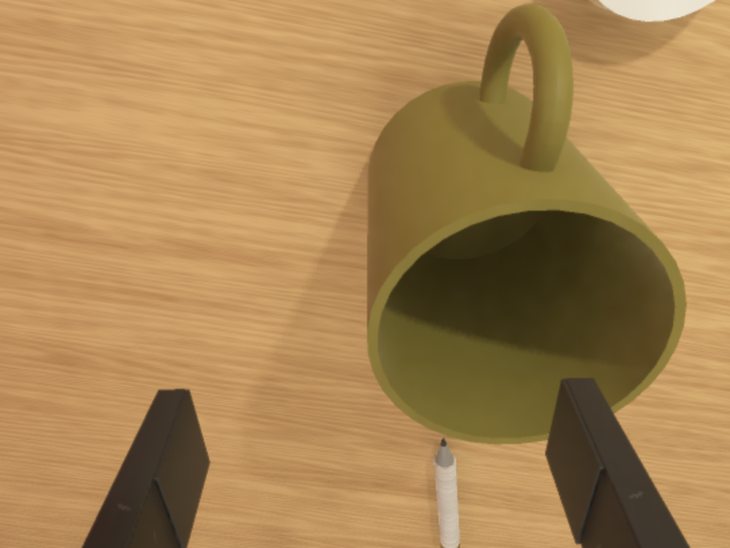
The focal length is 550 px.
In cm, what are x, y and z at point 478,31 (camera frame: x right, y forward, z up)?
(4.5, 21.7, 9.7)

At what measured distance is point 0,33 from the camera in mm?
218

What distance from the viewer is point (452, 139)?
0.177 m

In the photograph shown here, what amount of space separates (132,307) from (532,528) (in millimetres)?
315

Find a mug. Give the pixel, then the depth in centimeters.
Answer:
[514, 273], 24.8 centimeters

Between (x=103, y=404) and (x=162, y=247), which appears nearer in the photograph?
(x=162, y=247)

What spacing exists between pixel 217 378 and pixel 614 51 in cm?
26.2

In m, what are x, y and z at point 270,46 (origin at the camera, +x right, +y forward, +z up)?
(-0.039, 0.220, 0.093)

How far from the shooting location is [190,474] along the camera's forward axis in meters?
0.112

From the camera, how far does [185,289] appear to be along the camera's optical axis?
0.287 m

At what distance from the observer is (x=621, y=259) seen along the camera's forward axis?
0.184m

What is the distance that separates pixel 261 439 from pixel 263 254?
0.139 m

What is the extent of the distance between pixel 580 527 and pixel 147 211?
0.747ft

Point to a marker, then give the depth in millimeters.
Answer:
(447,500), 362 millimeters

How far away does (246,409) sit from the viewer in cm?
33.6

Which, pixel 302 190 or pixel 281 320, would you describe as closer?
pixel 302 190

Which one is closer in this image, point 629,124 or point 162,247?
point 629,124

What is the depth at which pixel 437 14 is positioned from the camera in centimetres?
21.3

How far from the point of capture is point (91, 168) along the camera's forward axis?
250mm
